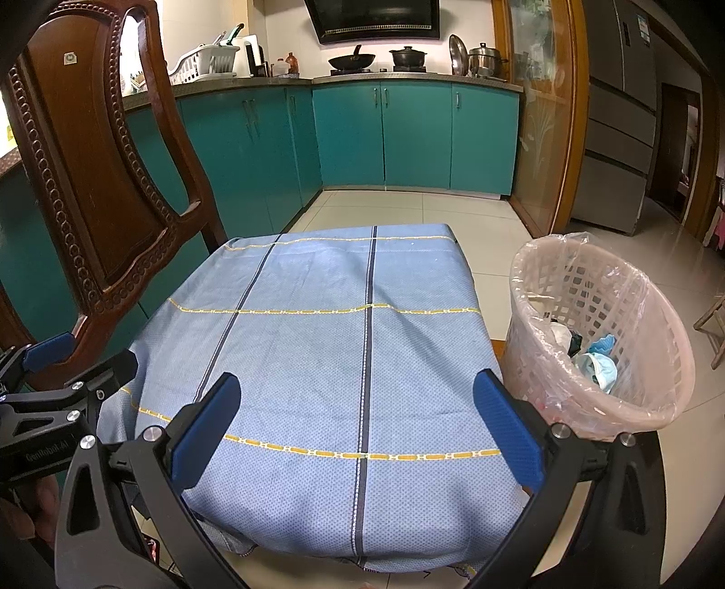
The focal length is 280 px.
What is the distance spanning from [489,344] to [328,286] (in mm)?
198

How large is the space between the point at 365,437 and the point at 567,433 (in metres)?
0.165

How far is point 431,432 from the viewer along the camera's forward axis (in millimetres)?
191

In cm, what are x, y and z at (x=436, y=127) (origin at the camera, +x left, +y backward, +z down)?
(-46.1, -140.8, -99.2)

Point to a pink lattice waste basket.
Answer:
(634, 376)

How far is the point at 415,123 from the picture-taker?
1.416 meters

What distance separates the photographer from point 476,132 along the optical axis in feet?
4.485

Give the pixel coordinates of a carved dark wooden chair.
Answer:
[95,181]

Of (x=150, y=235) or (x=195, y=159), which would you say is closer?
(x=150, y=235)

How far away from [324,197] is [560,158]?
141.5 cm

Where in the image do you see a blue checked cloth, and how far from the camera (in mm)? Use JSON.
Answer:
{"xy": [344, 345], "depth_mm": 270}

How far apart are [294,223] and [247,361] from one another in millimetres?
1316

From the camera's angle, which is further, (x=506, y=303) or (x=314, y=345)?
(x=506, y=303)

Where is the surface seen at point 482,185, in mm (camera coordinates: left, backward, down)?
(-799, -1586, -701)

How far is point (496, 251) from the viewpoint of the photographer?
3.860 ft

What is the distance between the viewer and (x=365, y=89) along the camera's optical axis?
1.326 m

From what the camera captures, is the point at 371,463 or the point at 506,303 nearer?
the point at 371,463

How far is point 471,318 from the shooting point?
10.94 inches

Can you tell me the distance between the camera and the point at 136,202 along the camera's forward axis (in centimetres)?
26.7

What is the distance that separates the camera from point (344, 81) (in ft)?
4.283
